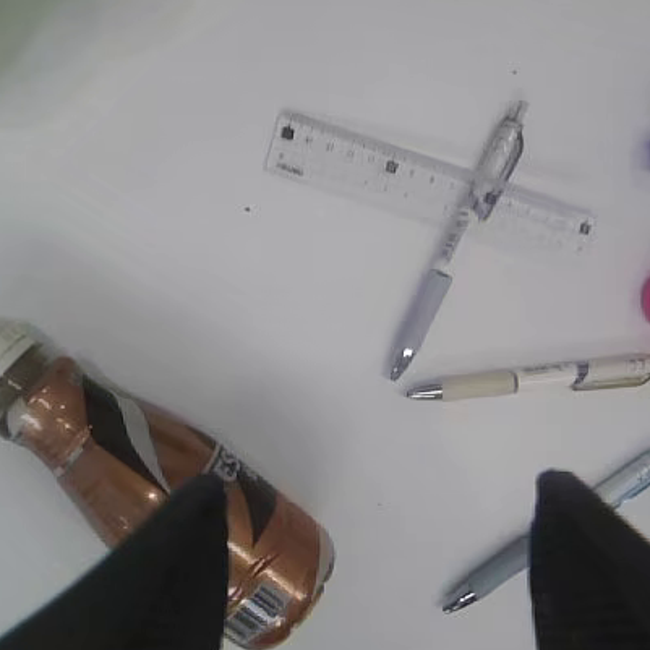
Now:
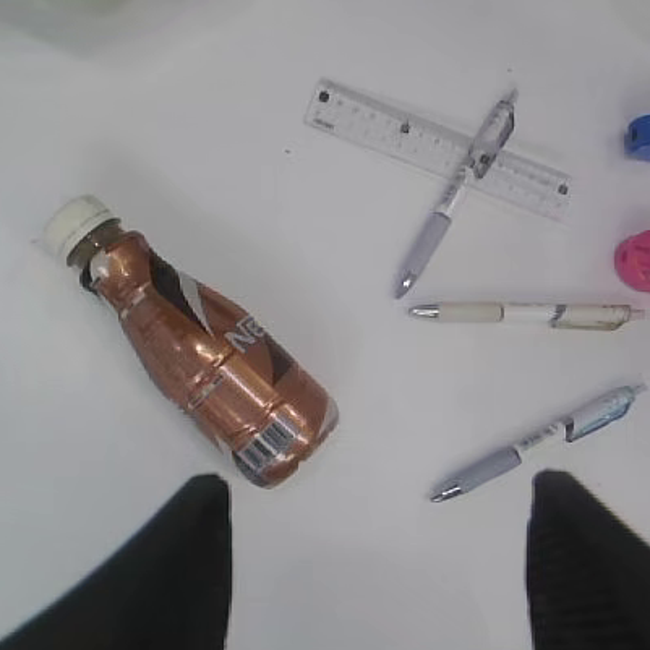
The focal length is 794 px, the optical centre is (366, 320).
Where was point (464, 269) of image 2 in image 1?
[469, 333]
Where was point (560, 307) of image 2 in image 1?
[581, 368]
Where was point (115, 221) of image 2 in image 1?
[36, 347]
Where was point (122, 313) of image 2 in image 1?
[56, 471]
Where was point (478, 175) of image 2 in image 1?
[483, 217]
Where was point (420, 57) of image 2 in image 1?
[405, 70]
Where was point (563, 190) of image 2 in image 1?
[585, 229]
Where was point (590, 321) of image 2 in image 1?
[616, 379]
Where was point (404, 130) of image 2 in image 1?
[390, 169]
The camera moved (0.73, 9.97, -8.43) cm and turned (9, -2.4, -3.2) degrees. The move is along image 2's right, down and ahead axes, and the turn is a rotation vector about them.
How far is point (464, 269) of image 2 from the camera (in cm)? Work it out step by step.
In image 1: (469, 333)
Lens distortion: small
Without the rotation = (469, 333) rotated by (-9, 2.4, 3.2) degrees = (501, 466)
Shift in y = 466 - 269 = 197 px
Pixels from centre = 466 - 320 = 146 px
Depth = (focal length * move down - pixels from centre * move ahead) / shift = (794 * 9.97 - 146 * (-8.43)) / 197 = (7916.18 - (-1230.78)) / 197 = 9146.96 / 197 = 46.4 cm
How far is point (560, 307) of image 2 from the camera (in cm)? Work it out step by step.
In image 1: (581, 368)
Lens distortion: small
Without the rotation = (581, 368) rotated by (-9, 2.4, 3.2) degrees = (616, 510)
Shift in y = 510 - 307 = 203 px
Pixels from centre = 510 - 320 = 190 px
Depth = (focal length * move down - pixels from centre * move ahead) / shift = (794 * 9.97 - 190 * (-8.43)) / 203 = (7916.18 - (-1601.7)) / 203 = 9517.88 / 203 = 46.9 cm
